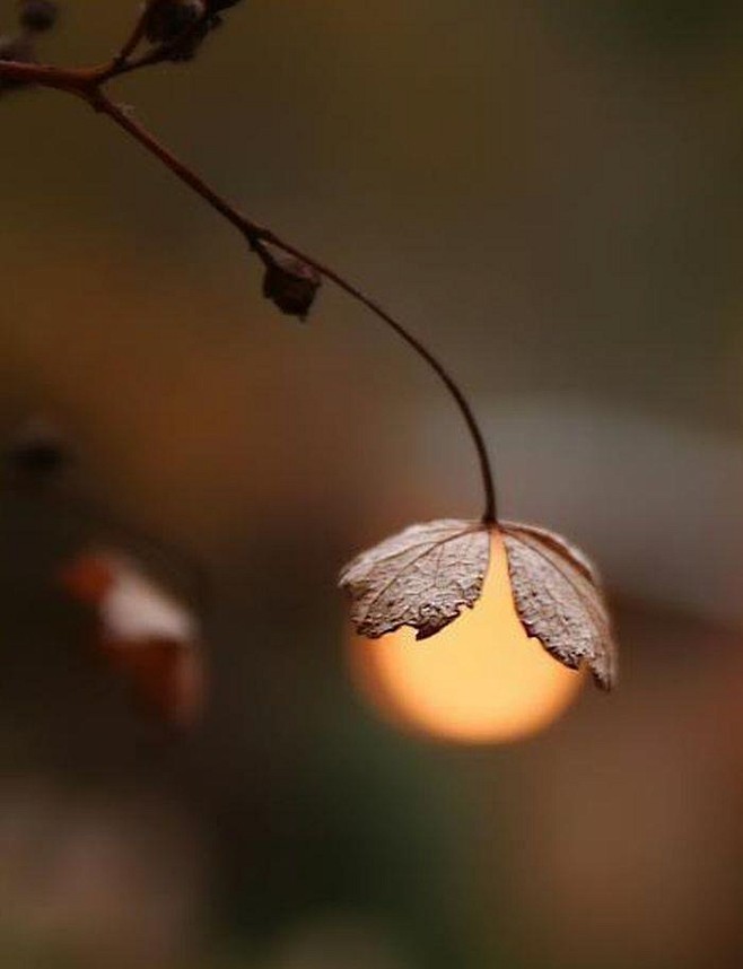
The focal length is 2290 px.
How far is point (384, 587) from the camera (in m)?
0.153
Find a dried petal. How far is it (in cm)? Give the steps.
Pixel: (143, 634)
Opposite edges: (89, 552), (198, 715)
Size in the image = √((198 − 89)² + (715 − 552)²) = 196 px
Real size ≈ 1.7 cm
Depth = focal length × real size ÷ size in the image = 2290 × 1.7 ÷ 196 = 19.9 cm
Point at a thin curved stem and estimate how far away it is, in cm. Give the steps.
Pixel: (318, 268)
Opposite edges: (98, 92), (495, 491)
Size in the image = √((495 − 98)² + (491 − 92)²) = 563 px
Real size ≈ 3.6 cm
Depth = focal length × real size ÷ size in the image = 2290 × 3.6 ÷ 563 = 14.6 cm
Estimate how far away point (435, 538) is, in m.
0.157
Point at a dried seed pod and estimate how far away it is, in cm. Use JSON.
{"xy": [291, 286], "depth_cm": 15.0}
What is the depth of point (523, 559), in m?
0.158
